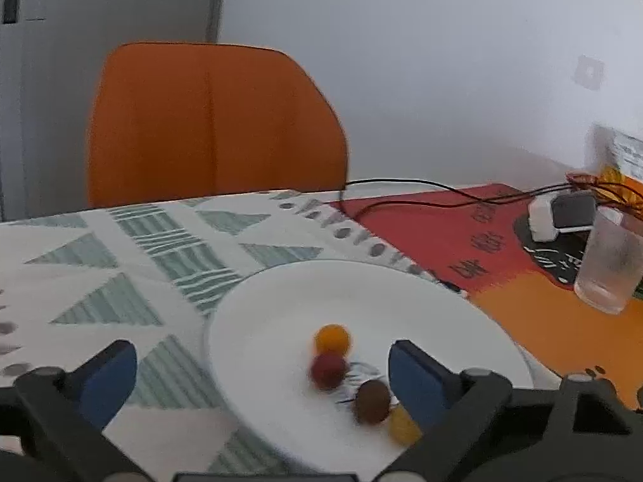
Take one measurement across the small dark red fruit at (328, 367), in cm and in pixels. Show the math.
Actual size ≈ 2.3 cm
Endpoints: (318, 388), (336, 353)
Size in the image = √((336 − 318)² + (388 − 353)²) = 39 px
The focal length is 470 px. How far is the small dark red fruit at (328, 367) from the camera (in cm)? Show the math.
Depth = focal length × actual size ÷ size in the image = 470 × 2.3 ÷ 39 = 27.7 cm
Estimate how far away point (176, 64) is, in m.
0.732
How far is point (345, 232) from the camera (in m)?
0.477
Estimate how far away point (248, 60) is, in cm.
81.2
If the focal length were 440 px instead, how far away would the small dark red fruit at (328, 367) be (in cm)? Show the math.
Depth = focal length × actual size ÷ size in the image = 440 × 2.3 ÷ 39 = 25.9 cm
